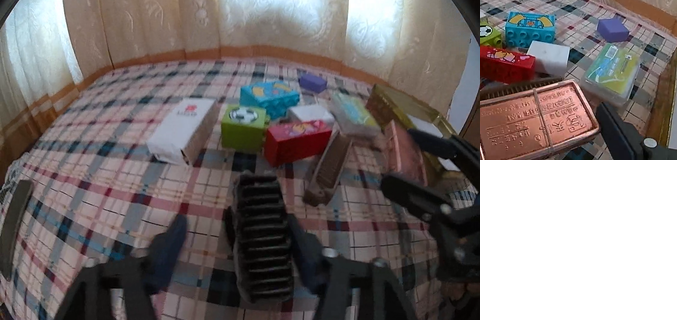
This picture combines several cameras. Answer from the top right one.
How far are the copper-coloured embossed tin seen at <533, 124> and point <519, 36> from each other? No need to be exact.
~0.15 m
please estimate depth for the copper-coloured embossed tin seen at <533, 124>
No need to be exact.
~0.10 m
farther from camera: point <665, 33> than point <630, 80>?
yes
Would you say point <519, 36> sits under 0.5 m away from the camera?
yes
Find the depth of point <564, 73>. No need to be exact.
~0.21 m
